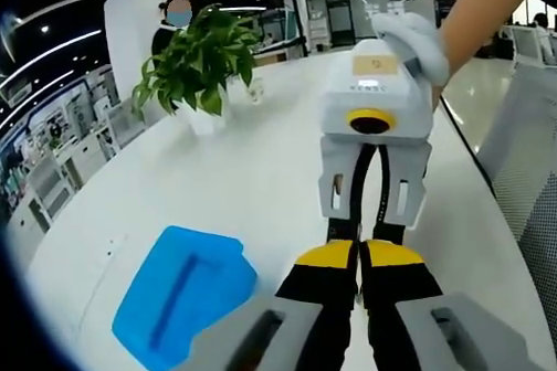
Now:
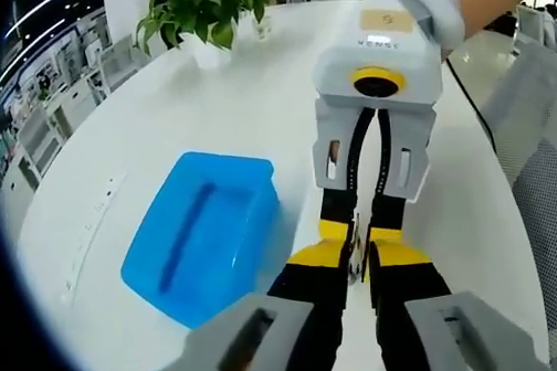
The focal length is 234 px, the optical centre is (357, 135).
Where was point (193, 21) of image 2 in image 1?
[181, 89]
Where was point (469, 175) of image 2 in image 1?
[465, 232]
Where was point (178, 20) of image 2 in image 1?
[169, 87]
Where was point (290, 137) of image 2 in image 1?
[273, 207]
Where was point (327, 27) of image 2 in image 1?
[321, 82]
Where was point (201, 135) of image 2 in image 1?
[192, 204]
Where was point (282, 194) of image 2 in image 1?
[259, 270]
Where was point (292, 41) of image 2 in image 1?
[285, 101]
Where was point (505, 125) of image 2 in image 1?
[507, 163]
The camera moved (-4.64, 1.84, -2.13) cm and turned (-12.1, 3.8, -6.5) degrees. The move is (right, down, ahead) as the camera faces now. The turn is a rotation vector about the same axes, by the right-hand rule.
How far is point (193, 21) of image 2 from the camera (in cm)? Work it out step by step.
Match in image 1: (181, 89)
Lens distortion: too large to triangulate
Depth by eye ≈ 38.0 cm
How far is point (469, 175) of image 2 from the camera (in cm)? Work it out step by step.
Match in image 1: (465, 232)
Lens distortion: too large to triangulate
Depth by eye ≈ 26.1 cm
